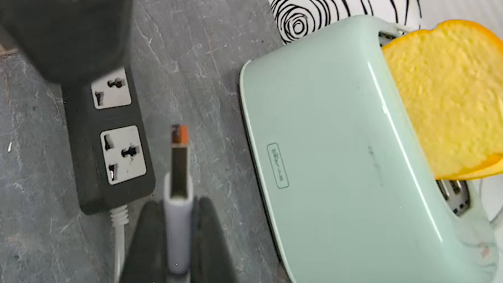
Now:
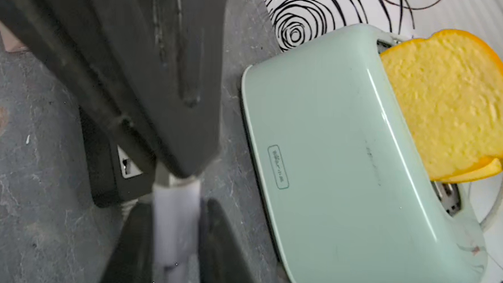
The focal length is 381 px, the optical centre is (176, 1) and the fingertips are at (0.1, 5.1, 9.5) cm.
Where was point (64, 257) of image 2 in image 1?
[49, 267]
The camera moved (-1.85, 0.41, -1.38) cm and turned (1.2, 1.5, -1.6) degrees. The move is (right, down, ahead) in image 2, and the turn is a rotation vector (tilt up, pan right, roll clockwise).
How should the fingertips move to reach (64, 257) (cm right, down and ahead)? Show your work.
In image 1: (49, 267)
Lens distortion: small
With the camera's turn undone = (49, 267) rotated by (-1.2, -1.5, 1.6) degrees = (28, 278)
Shift in x = 28 - 64 = -36 px
Pixels from centre = 28 - 176 = -148 px
Depth = (focal length * move right - pixels from centre * move ahead) / shift = (381 * (-1.85) - (-148) * (-1.38)) / (-36) = (-704.85 - 204.24) / (-36) = -909.09 / (-36) = 25.3 cm
Right of the camera: about -7.4 cm
Down from the camera: about 15.9 cm
Offset = (right, down, depth) - fingertips = (-7.4, 15.9, 25.3) - (0.1, 5.1, 9.5) = (-7.5, 10.8, 15.8) cm
Would the fingertips close on that exact spot? no
